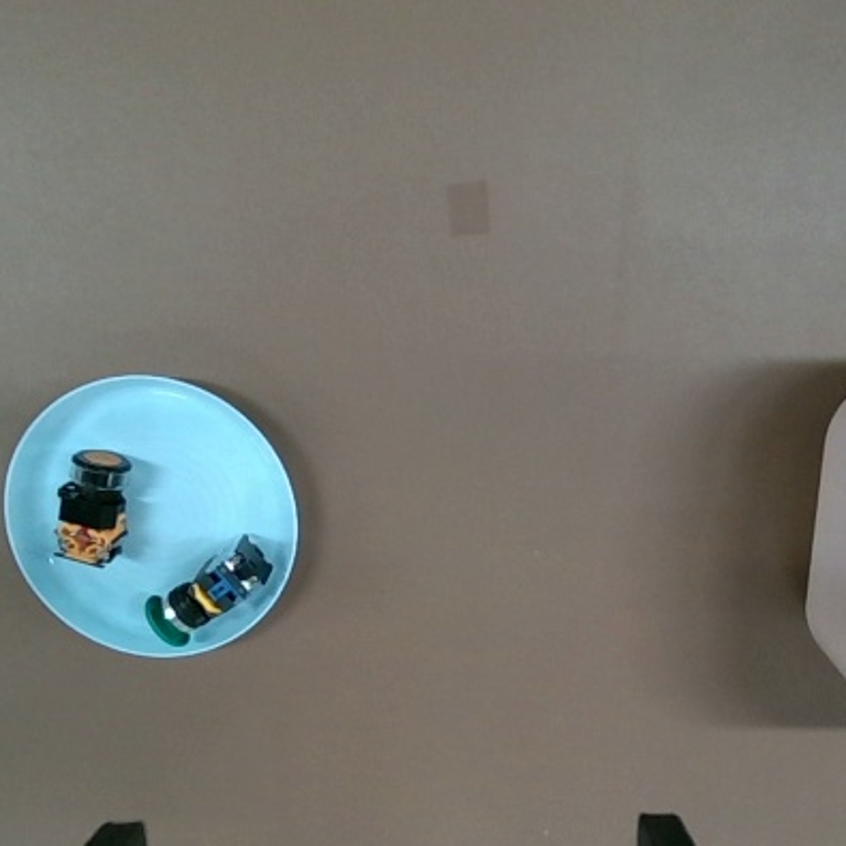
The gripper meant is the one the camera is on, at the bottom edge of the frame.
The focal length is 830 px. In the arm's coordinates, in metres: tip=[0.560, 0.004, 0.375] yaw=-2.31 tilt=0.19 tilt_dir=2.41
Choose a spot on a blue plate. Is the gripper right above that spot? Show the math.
Blue plate: at (208, 482)
Going straight down, the gripper lands at: (432, 457)
Error right in the picture ≈ -0.144 m
Error up in the picture ≈ -0.014 m
Picture right, in the arm's axes = (cos(yaw), sin(yaw)) = (cos(-2.31), sin(-2.31)) = (-0.674, -0.739)
Picture up, in the arm's axes = (-sin(yaw), cos(yaw)) = (0.739, -0.674)
Move = error right × picture right + error up × picture up = -0.144 × (-0.674, -0.739) + (-0.014) × (0.739, -0.674) = (0.087, 0.116) m
New position = tip + move = (0.560, 0.004) + (0.087, 0.116) = (0.647, 0.120) m
Length of the move = √(0.087² + 0.116²) = 0.145 m
Lined up (within 0.02 m)? 0.145 ≥ 0.02, so no
